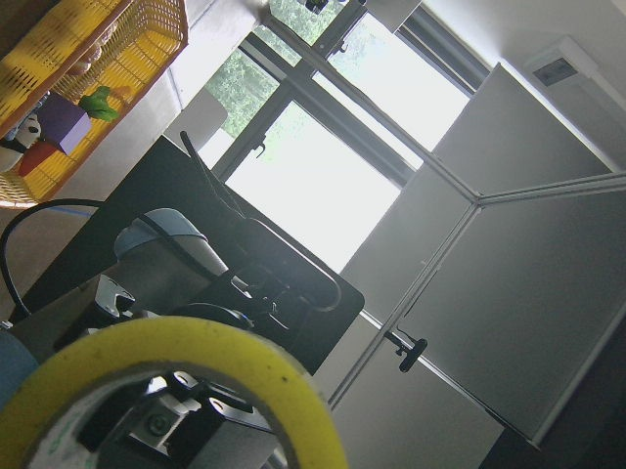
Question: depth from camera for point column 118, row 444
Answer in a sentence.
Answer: Point column 118, row 444 sits about 0.185 m away.

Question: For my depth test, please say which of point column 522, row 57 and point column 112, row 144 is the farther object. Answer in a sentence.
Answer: The more distant is point column 522, row 57.

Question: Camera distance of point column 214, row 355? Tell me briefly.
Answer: Roughly 0.137 m from the viewpoint.

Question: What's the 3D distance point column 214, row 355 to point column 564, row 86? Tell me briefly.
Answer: About 3.150 m apart.

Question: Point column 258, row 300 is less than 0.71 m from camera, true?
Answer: yes

